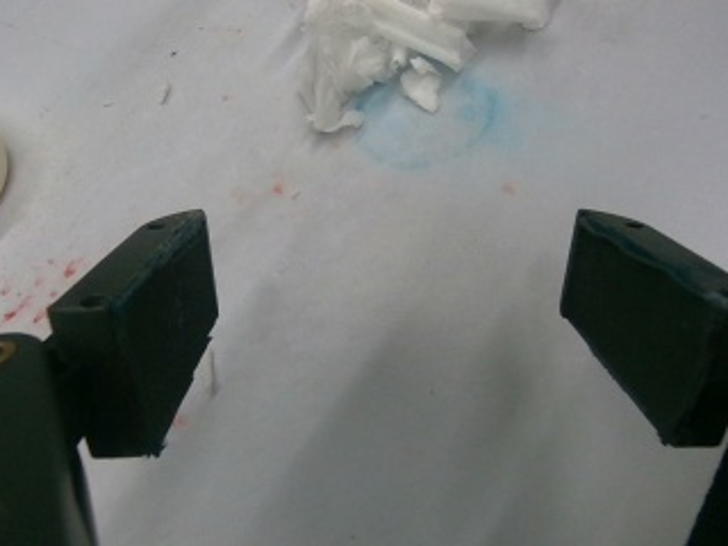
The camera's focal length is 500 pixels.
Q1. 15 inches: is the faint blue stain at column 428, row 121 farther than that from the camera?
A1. No

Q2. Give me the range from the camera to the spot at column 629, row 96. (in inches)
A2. 5.5 inches

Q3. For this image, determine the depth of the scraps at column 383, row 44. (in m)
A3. 0.162 meters

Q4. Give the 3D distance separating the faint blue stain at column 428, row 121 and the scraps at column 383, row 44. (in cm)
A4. 3.2 centimeters

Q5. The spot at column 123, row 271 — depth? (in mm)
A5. 83 millimeters

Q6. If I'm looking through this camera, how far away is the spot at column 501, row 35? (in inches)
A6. 6.4 inches

